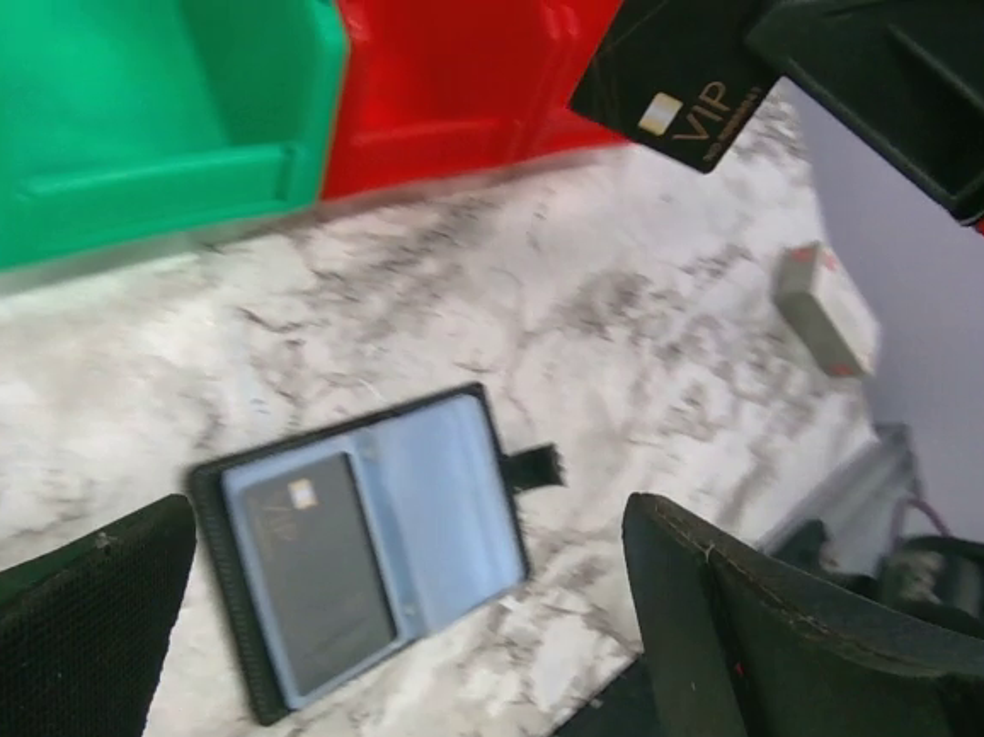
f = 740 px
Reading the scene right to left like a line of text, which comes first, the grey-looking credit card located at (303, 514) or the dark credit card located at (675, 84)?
the dark credit card
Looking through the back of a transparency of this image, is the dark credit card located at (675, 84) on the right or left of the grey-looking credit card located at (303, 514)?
left
